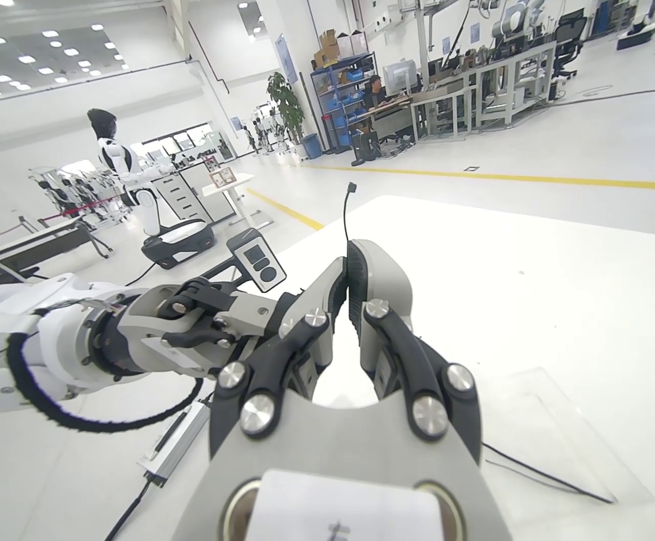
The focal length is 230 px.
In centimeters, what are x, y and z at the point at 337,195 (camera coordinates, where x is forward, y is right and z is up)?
(309.6, -13.2, 77.8)

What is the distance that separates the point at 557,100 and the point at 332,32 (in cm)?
387.9

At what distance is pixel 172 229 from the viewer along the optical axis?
268.0cm

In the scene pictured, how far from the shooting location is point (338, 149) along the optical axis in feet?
17.250

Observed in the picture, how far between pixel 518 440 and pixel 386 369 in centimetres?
24.2

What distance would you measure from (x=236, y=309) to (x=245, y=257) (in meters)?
0.103

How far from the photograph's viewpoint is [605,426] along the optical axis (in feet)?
0.676

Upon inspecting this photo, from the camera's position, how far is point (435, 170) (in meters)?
2.747

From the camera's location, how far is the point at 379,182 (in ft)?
9.888

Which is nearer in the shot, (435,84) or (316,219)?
(316,219)

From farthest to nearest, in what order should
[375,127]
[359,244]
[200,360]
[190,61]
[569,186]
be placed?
[190,61] > [375,127] > [569,186] > [200,360] > [359,244]

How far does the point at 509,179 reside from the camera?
204.8 cm

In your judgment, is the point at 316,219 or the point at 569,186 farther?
the point at 316,219

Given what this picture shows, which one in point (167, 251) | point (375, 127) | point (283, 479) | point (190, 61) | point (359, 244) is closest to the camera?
point (283, 479)

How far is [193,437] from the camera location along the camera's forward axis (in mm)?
985

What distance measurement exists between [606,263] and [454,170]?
257.1cm

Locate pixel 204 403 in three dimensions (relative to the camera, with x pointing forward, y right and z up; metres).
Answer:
(1.021, -0.637, -0.675)

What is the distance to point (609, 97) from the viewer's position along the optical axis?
2.861 meters

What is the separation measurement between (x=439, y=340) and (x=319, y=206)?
2756 millimetres

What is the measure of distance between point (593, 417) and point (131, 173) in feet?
10.354

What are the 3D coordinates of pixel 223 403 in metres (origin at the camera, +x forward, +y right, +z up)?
(0.062, -0.033, -0.041)

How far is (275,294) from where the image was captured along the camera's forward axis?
0.510 m

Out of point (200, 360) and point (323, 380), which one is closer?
point (200, 360)
